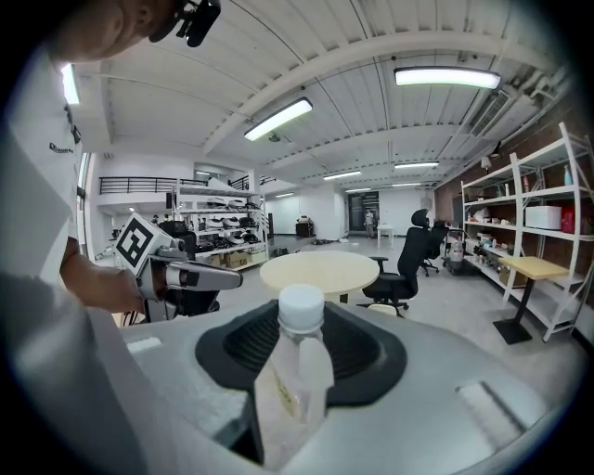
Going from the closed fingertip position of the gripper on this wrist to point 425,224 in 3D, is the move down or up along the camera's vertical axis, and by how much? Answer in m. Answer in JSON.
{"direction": "up", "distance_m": 0.141}

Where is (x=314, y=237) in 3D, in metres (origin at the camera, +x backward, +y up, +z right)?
(-5.640, -0.108, 0.505)

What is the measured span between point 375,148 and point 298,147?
188.6 cm

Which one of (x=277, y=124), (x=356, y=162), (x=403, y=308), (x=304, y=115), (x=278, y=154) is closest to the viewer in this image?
(x=403, y=308)

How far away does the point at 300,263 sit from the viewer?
1183mm

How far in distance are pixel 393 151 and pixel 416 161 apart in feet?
3.896

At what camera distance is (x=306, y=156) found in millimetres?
3087

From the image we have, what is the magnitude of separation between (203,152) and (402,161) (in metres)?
5.184

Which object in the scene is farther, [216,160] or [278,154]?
[278,154]

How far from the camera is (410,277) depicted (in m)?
1.020

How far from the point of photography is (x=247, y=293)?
205.9 cm

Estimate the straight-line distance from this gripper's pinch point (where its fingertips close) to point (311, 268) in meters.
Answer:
0.977

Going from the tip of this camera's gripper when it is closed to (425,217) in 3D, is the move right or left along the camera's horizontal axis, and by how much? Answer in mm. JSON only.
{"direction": "right", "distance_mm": 1054}

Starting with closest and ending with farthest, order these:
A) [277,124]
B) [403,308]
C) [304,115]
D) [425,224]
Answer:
[425,224], [403,308], [277,124], [304,115]

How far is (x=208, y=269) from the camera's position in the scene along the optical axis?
0.536 ft

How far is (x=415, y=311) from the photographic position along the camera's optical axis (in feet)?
4.065

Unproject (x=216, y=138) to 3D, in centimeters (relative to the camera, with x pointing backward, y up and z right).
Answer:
(-192.8, 165.4, -146.7)

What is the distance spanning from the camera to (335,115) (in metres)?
1.821

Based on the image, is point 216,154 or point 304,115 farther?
point 216,154

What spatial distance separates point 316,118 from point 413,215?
2054 mm

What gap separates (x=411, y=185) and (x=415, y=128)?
346.1 cm

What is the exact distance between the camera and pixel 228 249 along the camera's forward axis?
8.432 feet

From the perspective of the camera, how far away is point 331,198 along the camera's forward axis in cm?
496.9

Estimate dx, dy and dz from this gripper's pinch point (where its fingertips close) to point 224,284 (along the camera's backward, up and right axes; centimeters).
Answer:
(-6.5, -1.6, -9.9)

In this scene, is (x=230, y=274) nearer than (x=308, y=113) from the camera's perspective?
Yes

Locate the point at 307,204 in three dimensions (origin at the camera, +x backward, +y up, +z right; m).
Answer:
(-5.354, 1.158, 0.231)

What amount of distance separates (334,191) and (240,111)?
403.2 centimetres
